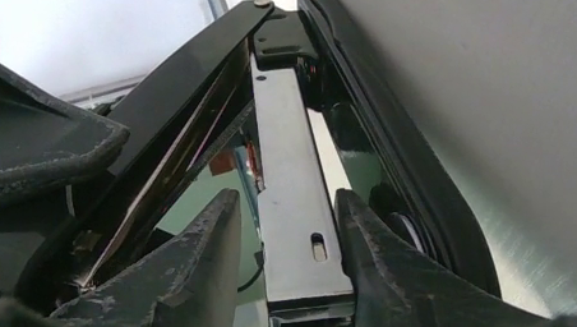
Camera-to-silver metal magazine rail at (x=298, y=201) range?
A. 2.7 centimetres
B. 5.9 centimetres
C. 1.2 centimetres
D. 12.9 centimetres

D. 12.9 centimetres

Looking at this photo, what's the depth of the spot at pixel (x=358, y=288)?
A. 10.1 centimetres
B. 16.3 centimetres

A. 10.1 centimetres

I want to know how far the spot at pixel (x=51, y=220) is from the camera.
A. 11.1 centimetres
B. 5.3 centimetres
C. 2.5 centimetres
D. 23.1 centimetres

A. 11.1 centimetres

